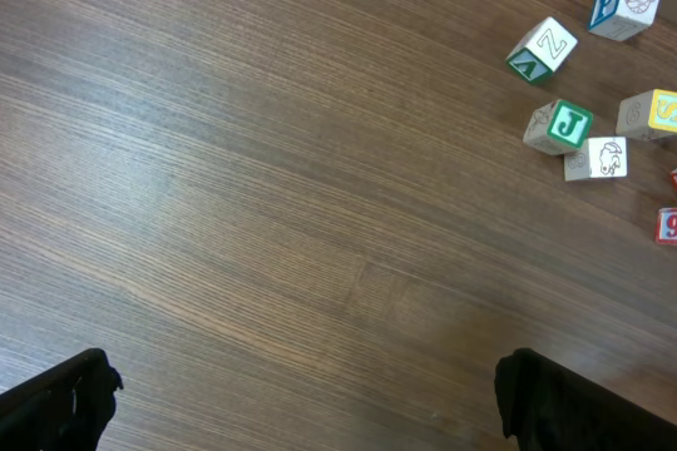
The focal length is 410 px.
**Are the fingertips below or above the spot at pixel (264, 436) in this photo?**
Above

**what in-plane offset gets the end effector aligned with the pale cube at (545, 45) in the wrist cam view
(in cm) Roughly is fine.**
Right by 18 centimetres, up by 6 centimetres

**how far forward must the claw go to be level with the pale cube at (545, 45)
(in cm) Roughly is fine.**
26 centimetres

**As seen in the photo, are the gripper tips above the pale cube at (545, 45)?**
No

